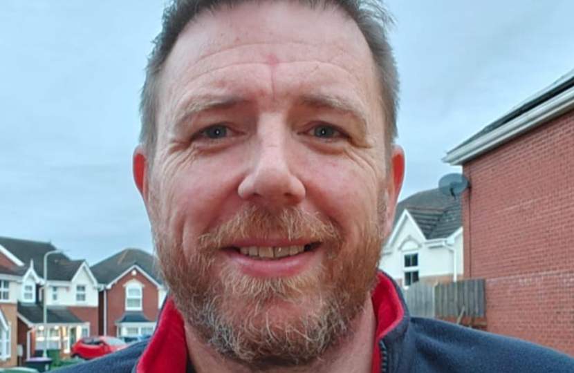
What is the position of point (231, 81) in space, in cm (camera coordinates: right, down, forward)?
(-16, -30, 198)

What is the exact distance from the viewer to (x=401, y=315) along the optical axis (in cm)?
224

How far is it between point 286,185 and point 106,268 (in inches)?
2230

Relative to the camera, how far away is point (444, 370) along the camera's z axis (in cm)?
219

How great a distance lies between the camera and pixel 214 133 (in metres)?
2.00

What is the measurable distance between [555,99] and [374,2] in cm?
1033

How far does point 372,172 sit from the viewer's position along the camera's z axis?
2.05 m

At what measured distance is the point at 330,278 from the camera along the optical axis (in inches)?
73.4

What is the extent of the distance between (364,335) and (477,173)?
13.9m

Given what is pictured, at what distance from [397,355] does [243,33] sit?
1.07 metres

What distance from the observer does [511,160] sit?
13.9 metres

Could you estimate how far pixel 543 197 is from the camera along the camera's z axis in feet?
41.7

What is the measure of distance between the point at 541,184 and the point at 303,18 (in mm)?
11669

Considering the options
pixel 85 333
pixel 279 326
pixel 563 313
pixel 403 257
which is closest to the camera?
pixel 279 326

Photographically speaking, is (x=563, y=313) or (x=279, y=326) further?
(x=563, y=313)

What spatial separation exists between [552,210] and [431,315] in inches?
207

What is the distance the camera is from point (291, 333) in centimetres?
182

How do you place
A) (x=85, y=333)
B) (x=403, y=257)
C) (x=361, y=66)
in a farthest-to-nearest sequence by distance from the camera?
(x=85, y=333) → (x=403, y=257) → (x=361, y=66)

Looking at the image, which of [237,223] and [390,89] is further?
[390,89]

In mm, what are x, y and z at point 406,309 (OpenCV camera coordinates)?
(398, 410, 2305)

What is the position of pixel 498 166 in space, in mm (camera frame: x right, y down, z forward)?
(4442, -428, 14477)

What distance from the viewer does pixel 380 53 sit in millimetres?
2328

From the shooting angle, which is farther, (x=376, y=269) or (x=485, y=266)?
(x=485, y=266)
